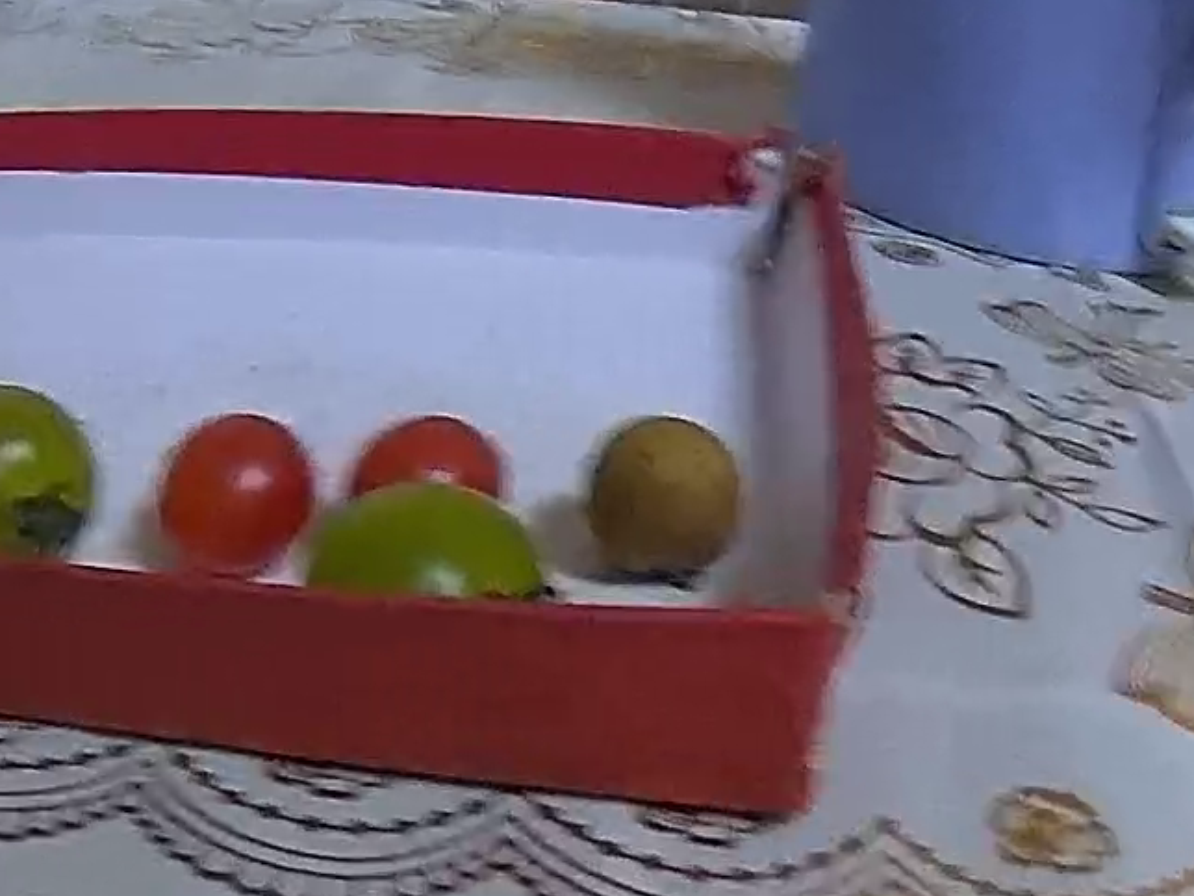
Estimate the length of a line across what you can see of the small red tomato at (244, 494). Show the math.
Actual span: about 2.5 cm
Edges: (158, 494), (312, 494)
Span in the image = 312 - 158 = 154 px
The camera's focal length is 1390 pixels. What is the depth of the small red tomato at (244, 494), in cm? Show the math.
Distance = focal length * actual span / span in the image = 1390 * 2.5 / 154 = 22.6 cm
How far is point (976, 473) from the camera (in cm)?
26.2
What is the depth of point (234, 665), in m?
0.184
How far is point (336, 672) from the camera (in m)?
0.181
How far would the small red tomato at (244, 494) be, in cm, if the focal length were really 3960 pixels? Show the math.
Distance = focal length * actual span / span in the image = 3960 * 2.5 / 154 = 64.3 cm
